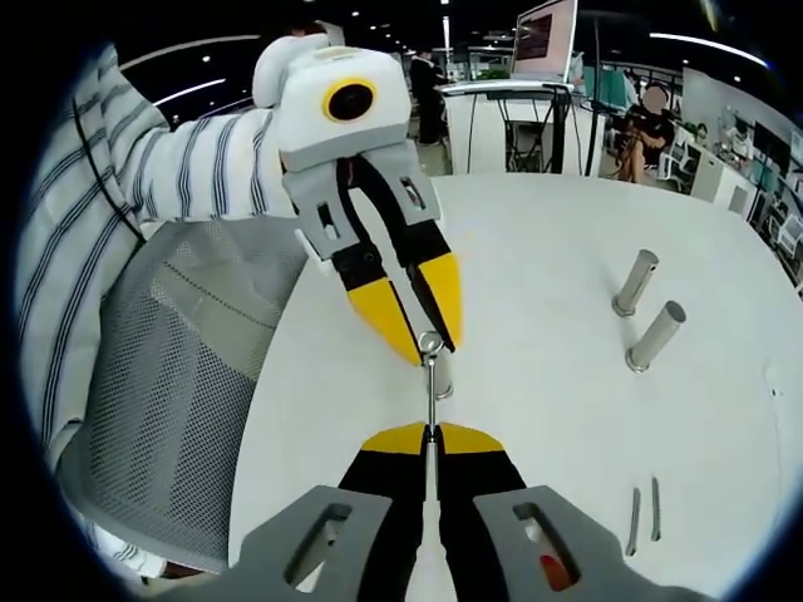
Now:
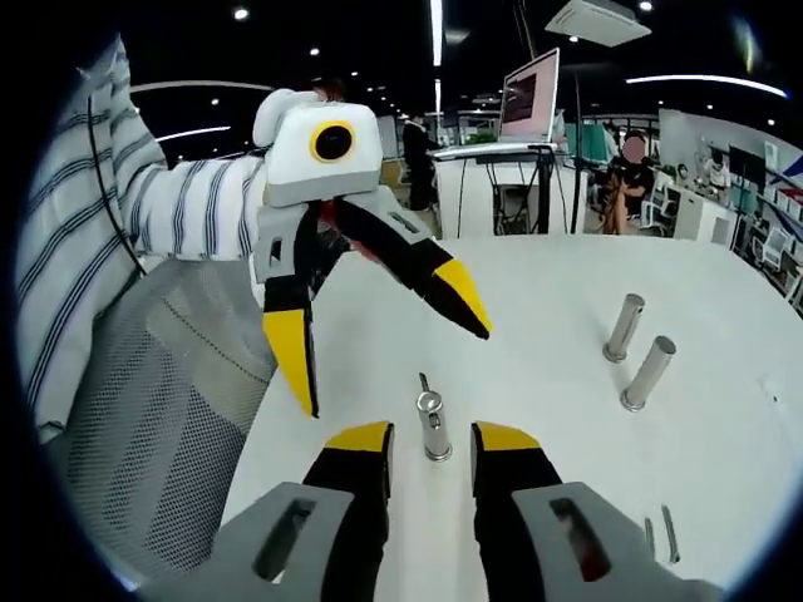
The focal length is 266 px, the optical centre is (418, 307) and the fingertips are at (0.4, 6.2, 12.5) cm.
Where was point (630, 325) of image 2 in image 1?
[641, 282]
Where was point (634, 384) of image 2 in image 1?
[640, 344]
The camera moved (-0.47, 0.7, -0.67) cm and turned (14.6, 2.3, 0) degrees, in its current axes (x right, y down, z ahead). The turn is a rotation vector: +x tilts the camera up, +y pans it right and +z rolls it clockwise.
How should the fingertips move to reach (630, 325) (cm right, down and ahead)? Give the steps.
In image 1: (641, 282)
Lens distortion: too large to triangulate
Depth by eye ≈ 17.6 cm
Right of the camera ≈ 18.2 cm
Down from the camera ≈ 1.5 cm
From the fingertips = (right, down, depth) - fingertips = (18.2, 1.5, 17.6) - (0.4, 6.2, 12.5) = (17.8, -4.7, 5.1) cm
Would the fingertips close on that exact spot? no
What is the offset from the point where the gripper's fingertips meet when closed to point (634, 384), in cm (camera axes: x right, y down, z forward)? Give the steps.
In image 1: (640, 344)
Lens distortion: too large to triangulate
Depth by eye ≈ 15.0 cm
Right of the camera ≈ 16.7 cm
Down from the camera ≈ 6.0 cm
From the fingertips = (right, down, depth) - fingertips = (16.7, 6.0, 15.0) - (0.4, 6.2, 12.5) = (16.3, -0.2, 2.5) cm
Would the fingertips close on that exact spot? no
